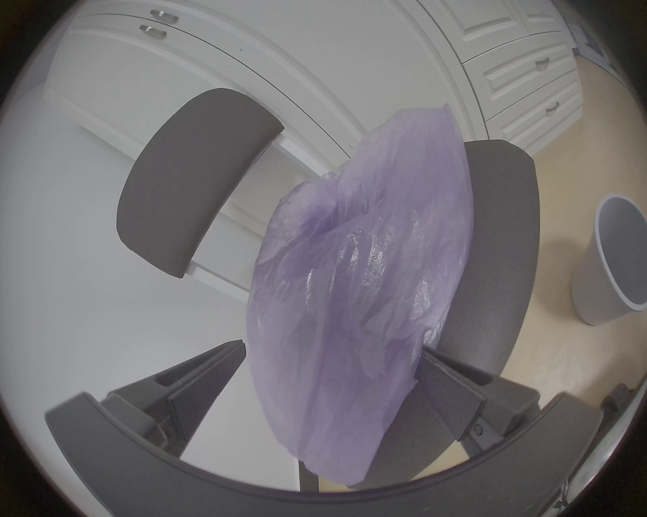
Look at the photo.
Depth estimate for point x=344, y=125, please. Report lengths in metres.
0.351 m
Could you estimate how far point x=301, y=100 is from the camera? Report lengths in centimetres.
30.3 cm
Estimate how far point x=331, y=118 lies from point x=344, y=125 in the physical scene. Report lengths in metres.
0.036 m
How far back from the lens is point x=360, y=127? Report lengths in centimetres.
35.4 cm
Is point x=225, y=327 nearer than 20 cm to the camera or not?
no
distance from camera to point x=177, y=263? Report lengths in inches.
10.6 in
